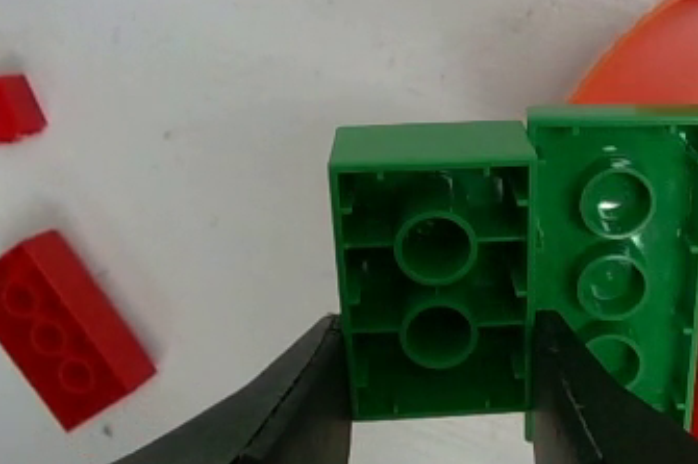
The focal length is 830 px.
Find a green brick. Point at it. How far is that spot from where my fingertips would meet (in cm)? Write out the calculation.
Where the fingertips would meet: pixel (444, 333), depth ≈ 14.9 cm
Green brick: pixel (430, 198), depth ≈ 13.3 cm
Ahead = object depth − fingertip depth = 13.3 − 14.9 = -1.6 cm
Right of the fingertips ≈ -0.2 cm
Down from the fingertips ≈ -2.4 cm
Total distance = √(ahead² + right² + down²) = √((-1.6)² + (-0.2)² + (-2.4)²) = 2.9 cm
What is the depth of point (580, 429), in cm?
9.1
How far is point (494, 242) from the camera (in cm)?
14.2
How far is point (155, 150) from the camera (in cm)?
28.5
